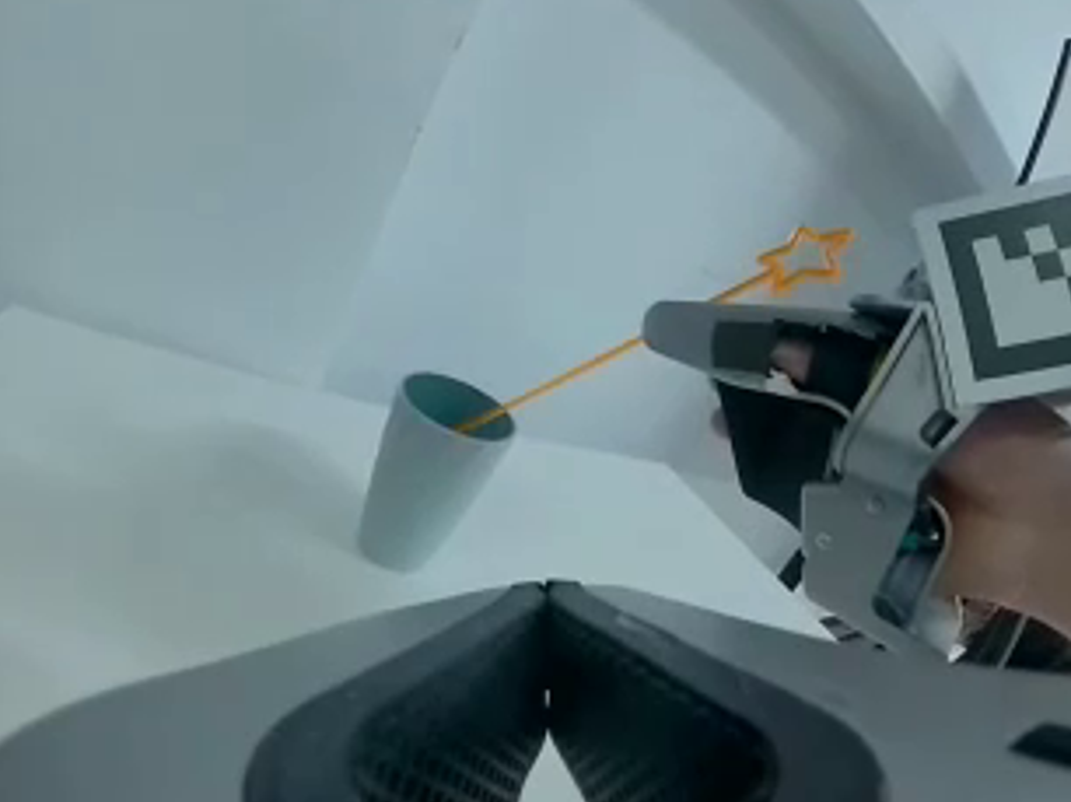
(1) For my lab report, what is the width of the cup? I need it in cm.
Solution: 6.5 centimetres
(2) How long is the cup physically? I need it in cm.
Solution: 12.9 centimetres
